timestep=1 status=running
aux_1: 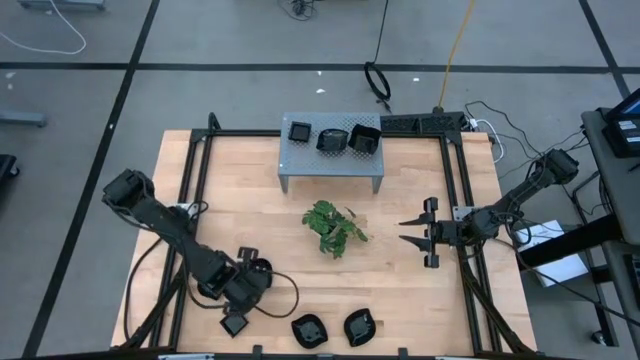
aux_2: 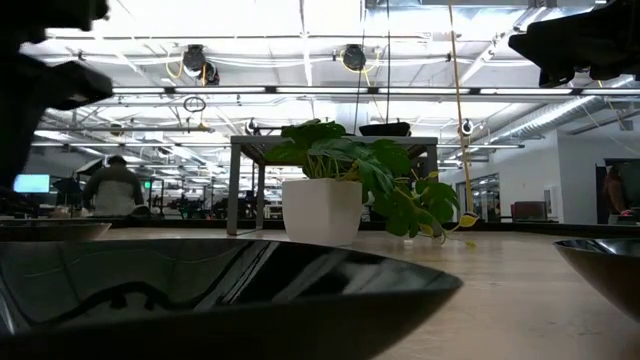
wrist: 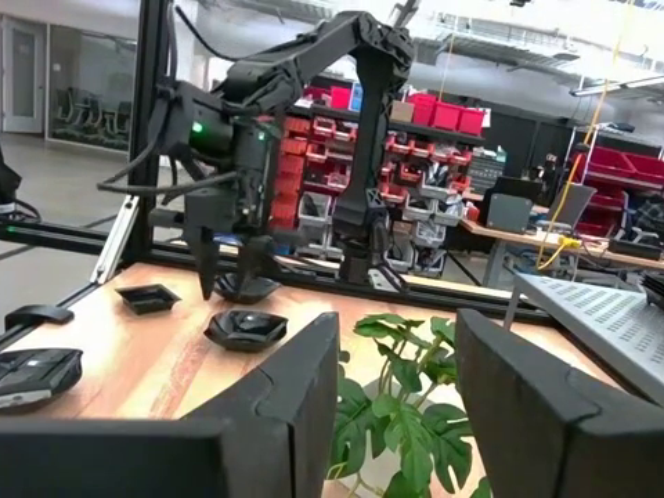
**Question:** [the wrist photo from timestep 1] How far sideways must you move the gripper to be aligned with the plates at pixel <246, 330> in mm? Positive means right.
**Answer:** -129

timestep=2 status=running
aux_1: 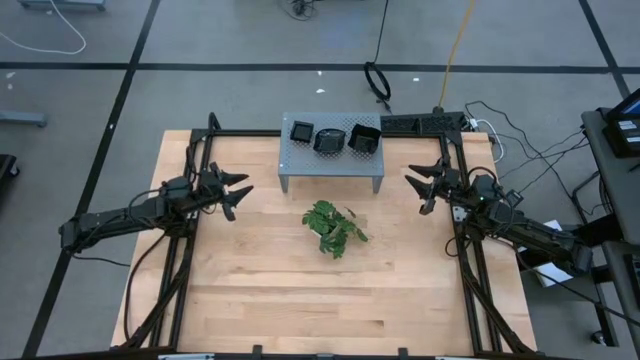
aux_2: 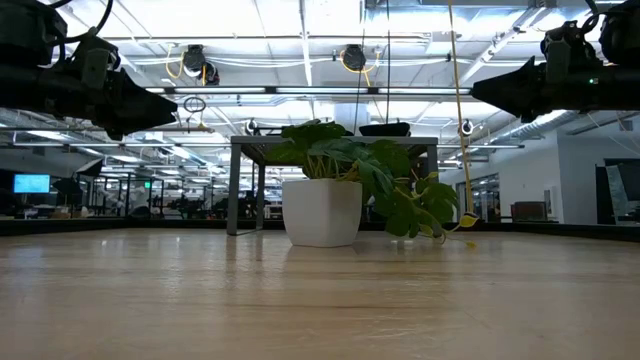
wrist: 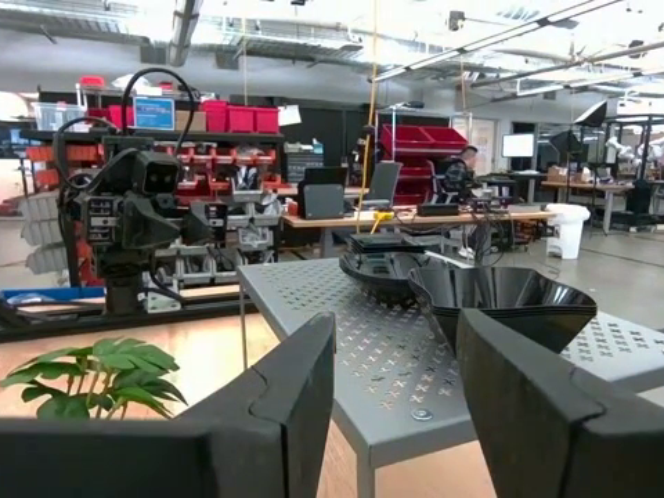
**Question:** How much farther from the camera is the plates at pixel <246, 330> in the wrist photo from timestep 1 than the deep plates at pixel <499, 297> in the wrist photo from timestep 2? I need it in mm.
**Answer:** 219

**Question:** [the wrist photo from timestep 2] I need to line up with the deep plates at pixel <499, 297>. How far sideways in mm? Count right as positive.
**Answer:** 88

